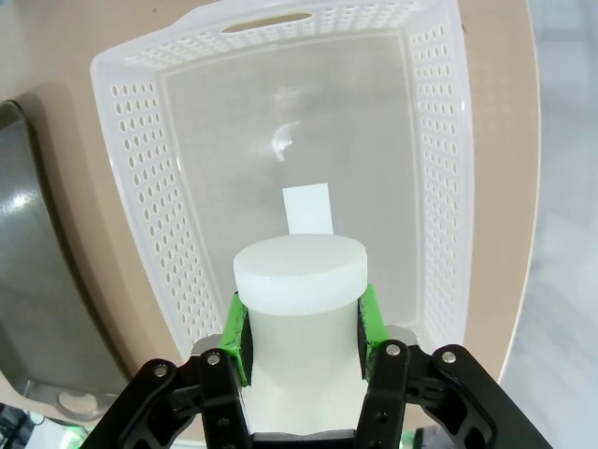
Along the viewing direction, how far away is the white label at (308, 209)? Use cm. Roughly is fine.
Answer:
Maybe 27 cm.
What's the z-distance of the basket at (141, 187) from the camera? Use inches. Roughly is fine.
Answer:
About 8 in.
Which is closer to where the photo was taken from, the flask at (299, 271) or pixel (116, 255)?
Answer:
Should be the flask at (299, 271).
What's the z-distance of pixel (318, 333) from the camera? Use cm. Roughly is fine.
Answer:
Pixel (318, 333) sits about 12 cm away.
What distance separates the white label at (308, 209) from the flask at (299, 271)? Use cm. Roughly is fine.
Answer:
Looks like 15 cm.
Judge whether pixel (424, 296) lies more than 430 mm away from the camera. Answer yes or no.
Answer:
No
